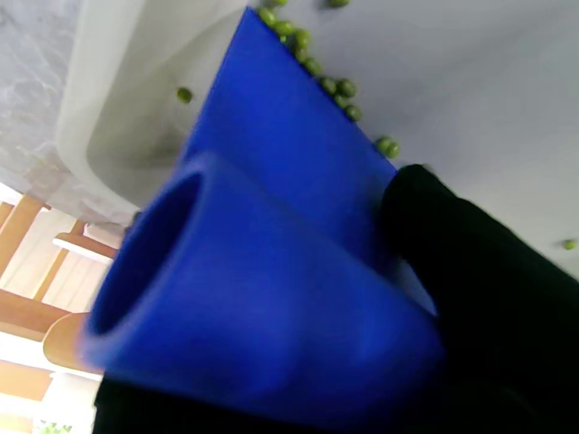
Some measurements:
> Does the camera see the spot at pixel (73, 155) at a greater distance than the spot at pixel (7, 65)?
Nope.
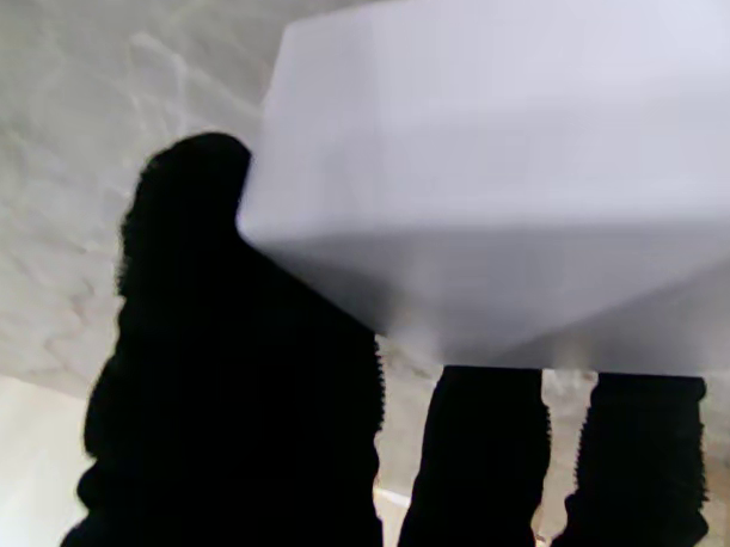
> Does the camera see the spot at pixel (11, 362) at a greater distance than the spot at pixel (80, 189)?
Yep.
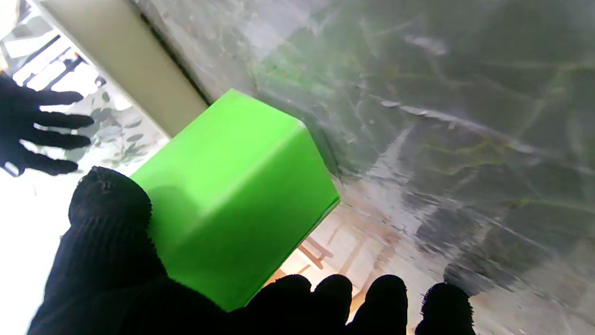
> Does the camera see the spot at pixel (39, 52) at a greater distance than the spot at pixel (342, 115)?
Yep.
